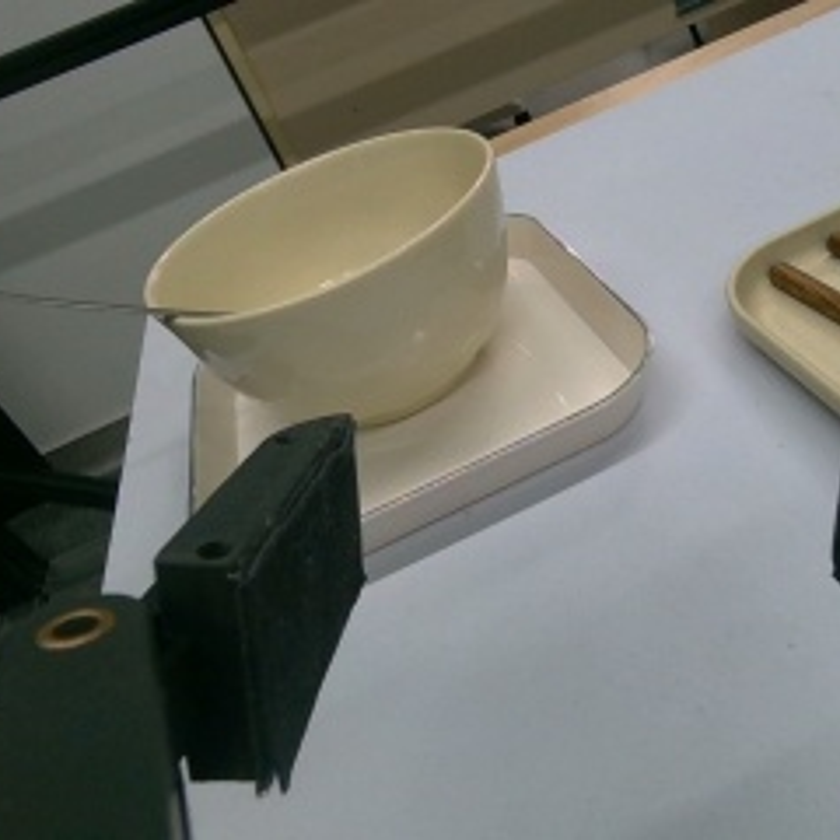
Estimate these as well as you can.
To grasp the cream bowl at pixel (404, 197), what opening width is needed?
around 3.9 inches
